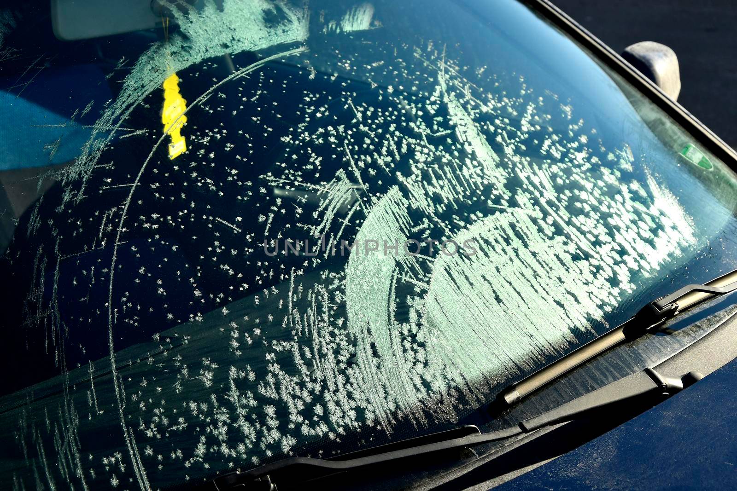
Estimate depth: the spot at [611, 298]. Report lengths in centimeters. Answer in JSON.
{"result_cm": 131.9}
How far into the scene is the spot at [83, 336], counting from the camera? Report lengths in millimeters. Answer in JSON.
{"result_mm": 1191}
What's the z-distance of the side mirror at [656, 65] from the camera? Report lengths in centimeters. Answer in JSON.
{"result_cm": 187.3}
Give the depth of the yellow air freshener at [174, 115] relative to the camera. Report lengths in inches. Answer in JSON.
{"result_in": 53.9}
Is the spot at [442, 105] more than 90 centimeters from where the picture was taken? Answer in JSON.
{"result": true}
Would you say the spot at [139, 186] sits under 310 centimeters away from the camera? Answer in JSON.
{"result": true}
